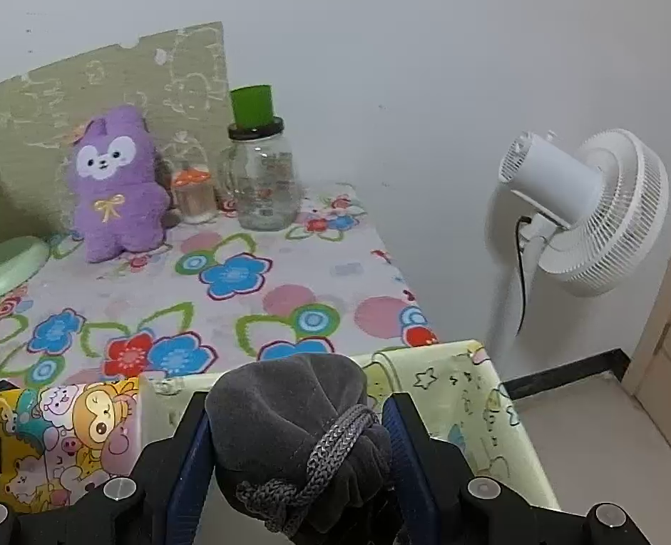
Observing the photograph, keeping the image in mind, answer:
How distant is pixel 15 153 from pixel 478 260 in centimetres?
89.2

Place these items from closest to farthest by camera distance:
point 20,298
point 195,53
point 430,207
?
point 20,298 < point 195,53 < point 430,207

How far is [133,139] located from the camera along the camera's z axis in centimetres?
55.5

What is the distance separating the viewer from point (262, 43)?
0.586m

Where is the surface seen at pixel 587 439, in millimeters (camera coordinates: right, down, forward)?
(739, 465, 1052)

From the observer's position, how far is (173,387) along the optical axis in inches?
8.77

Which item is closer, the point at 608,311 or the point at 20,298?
the point at 20,298

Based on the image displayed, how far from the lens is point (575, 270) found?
0.602m

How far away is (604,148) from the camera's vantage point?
60.8 cm

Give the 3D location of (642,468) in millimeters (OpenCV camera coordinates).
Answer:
(885, 533, 930)

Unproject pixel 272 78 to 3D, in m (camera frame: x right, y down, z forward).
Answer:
(-0.091, -0.295, 0.618)

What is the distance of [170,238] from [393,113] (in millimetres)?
402

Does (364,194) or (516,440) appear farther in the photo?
(364,194)

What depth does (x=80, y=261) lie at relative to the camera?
0.559m

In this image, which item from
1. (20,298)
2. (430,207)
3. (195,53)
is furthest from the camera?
(430,207)

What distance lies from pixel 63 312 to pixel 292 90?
1.494 ft

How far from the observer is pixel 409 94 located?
66.9 cm

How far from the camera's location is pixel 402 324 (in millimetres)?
410

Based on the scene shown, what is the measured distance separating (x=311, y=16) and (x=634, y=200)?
534mm

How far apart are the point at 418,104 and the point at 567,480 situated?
39.05 inches

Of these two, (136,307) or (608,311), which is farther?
(608,311)

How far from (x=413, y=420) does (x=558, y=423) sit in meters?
1.263

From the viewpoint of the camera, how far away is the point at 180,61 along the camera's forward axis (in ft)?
1.881
